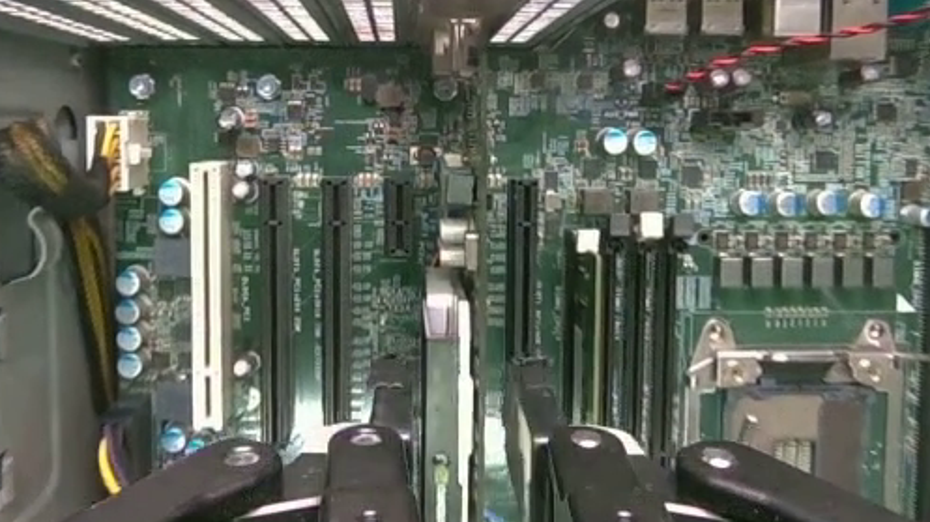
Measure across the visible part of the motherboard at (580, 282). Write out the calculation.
Physical size ≈ 27.7 cm
Endpoints: (118, 337), (926, 242)
Apparent size = √((926 − 118)² + (337 − 242)²) = 814 px
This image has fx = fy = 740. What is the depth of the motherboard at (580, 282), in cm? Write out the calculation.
Distance from the camera = focal length × physical size ÷ apparent size = 740 × 27.7 ÷ 814 = 25.2 cm
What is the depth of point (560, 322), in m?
0.250
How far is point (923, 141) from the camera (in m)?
0.251
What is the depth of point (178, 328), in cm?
24.8
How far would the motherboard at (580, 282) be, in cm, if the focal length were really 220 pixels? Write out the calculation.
Distance from the camera = focal length × physical size ÷ apparent size = 220 × 27.7 ÷ 814 = 7.5 cm
